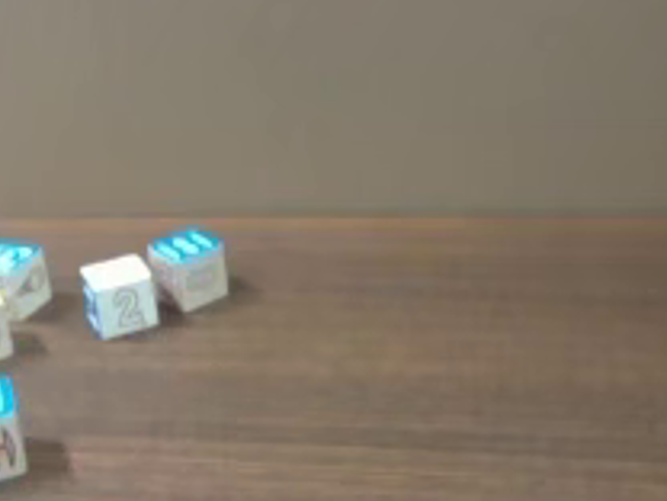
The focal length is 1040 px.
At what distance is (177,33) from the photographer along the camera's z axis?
613 mm

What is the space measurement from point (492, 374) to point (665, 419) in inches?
3.07

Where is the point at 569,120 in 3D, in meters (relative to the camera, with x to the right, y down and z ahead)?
(0.138, -0.076, 0.611)

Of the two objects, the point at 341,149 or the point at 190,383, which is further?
the point at 341,149

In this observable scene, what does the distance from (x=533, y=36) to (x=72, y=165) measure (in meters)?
0.296

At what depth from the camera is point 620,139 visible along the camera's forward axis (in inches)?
24.13

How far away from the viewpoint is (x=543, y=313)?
0.522 meters

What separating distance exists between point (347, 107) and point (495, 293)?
15.4 cm

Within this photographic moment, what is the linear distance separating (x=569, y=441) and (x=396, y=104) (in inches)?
10.30

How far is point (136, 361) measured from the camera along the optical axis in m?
0.501

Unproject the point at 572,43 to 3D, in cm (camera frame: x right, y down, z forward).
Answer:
(13.6, -11.8, 59.0)

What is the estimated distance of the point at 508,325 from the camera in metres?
0.510

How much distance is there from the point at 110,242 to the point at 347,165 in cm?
15.2

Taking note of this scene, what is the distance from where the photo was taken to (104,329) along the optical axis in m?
0.525

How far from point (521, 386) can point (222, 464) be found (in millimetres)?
136

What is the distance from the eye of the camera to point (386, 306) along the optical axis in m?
0.538

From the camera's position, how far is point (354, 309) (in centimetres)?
53.6

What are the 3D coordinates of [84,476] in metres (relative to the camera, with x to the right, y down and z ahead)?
(-0.100, 0.091, 0.420)

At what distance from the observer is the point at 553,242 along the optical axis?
597 mm
